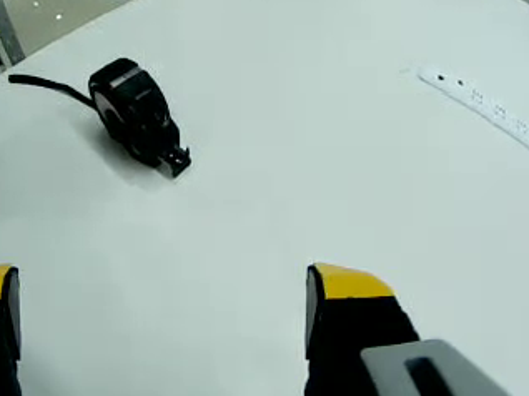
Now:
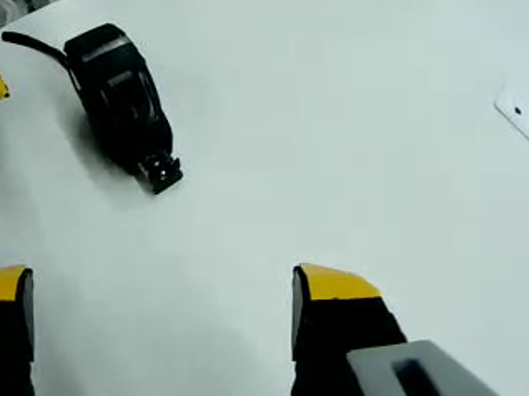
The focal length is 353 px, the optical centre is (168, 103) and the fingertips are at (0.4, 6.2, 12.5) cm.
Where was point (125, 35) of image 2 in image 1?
[138, 65]
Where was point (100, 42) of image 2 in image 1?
[121, 72]
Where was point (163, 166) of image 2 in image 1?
[176, 156]
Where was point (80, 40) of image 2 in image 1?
[103, 72]
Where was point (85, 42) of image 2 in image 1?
[107, 73]
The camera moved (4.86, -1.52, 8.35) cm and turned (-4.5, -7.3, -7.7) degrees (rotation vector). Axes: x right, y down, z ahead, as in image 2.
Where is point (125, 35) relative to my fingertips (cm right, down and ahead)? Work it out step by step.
Same point in image 1: (138, 65)
Lens distortion: small
With the camera's turn undone = (138, 65) rotated by (4.5, 7.3, 7.7) degrees = (190, 36)
Disparity in x = 190 - 125 = 65 px
Pixels from centre = 190 - 168 = 22 px
Depth = (focal length * move right - pixels from centre * move ahead) / disparity = (353 * 4.86 - 22 * 8.35) / 65 = (1715.58 - 183.7) / 65 = 1531.88 / 65 = 23.6 cm
Right of the camera = (x - centre x) * depth / focal length = (125 - 168) * 23.6 / 353 = -2.9 cm
Down from the camera = (y - centre y) * depth / focal length = (35 - 103) * 23.6 / 353 = -4.5 cm
From the fingertips = (right, down, depth) - fingertips = (-2.9, -4.5, 23.6) - (0.4, 6.2, 12.5) = (-3.3, -10.7, 11.1) cm
Is that point where the fingertips would close? no
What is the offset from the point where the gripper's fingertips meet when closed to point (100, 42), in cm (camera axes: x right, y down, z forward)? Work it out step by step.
Same point in image 1: (121, 72)
Lens distortion: small
With the camera's turn undone = (121, 72) rotated by (4.5, 7.3, 7.7) degrees = (172, 41)
Disparity in x = 172 - 100 = 72 px
Pixels from centre = 172 - 168 = 4 px
Depth = (focal length * move right - pixels from centre * move ahead) / disparity = (353 * 4.86 - 4 * 8.35) / 72 = (1715.58 - 33.4) / 72 = 1682.18 / 72 = 23.4 cm
Right of the camera ~ -4.6 cm
Down from the camera ~ -4.2 cm
From the fingertips = (right, down, depth) - fingertips = (-4.6, -4.2, 23.4) - (0.4, 6.2, 12.5) = (-5.0, -10.4, 10.9) cm
Is that point where the fingertips would close? no
